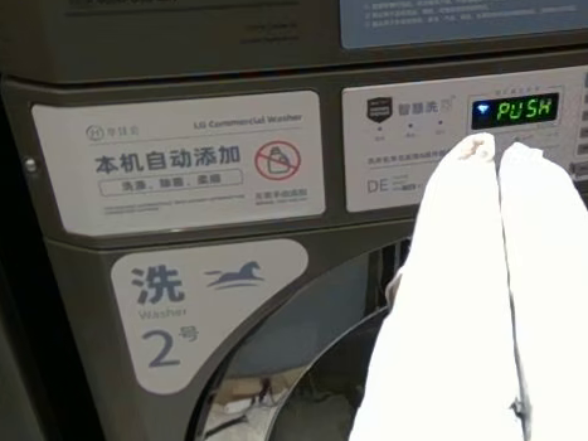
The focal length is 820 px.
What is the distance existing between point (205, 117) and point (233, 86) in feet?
0.100

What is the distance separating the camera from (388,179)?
24.68 inches

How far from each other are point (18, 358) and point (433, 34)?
0.440m

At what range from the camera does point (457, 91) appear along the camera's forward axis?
1.941 ft

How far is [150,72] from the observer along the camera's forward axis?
562 mm

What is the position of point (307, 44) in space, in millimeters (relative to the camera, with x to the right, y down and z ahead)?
(10, -118, 558)

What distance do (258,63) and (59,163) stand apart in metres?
0.157

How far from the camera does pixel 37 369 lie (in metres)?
0.760

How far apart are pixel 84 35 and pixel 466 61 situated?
25.4 cm

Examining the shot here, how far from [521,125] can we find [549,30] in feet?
0.253

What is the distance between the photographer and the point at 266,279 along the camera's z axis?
0.669 metres

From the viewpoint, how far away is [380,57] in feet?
1.869

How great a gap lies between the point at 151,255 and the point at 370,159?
0.180m

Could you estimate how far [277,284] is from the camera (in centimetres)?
67.3

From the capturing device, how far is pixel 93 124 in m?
0.581

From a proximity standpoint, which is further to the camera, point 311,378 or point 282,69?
point 311,378

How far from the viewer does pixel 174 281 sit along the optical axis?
2.170ft

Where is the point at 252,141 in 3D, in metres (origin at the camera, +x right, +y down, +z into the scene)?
(-0.028, -0.056, 0.597)

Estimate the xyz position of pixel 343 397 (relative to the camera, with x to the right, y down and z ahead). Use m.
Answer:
(0.046, 0.164, 0.768)
